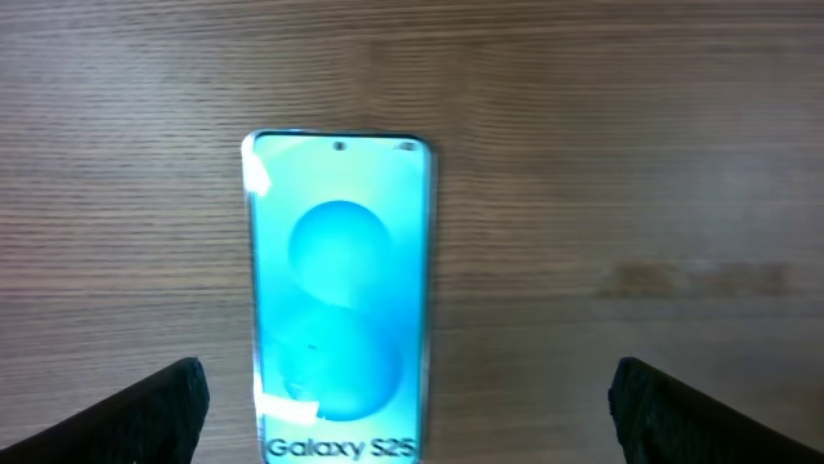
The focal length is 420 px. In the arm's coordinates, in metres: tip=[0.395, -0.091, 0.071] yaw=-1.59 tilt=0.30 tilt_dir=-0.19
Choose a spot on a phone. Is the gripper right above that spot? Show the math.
Phone: pixel (339, 186)
Where the gripper would land: (400, 286)
Offset right in the image: about -0.024 m
Offset up in the image: about 0.041 m
Image right, in the arm's axes = (cos(yaw), sin(yaw)) = (cos(-1.59), sin(-1.59)) = (-0.019, -1.000)
Image up, in the arm's axes = (-sin(yaw), cos(yaw)) = (1.000, -0.019)
Move = offset right * image right + offset up * image up = -0.024 * (-0.019, -1.000) + 0.041 * (1.000, -0.019) = (0.041, 0.023) m
Goal = tip + move = (0.395, -0.091) + (0.041, 0.023) = (0.436, -0.068) m
Length of the move = sqrt(0.041^2 + 0.023^2) = 0.047 m
Lined up (within 0.02 m)? 0.047 >= 0.02, so no
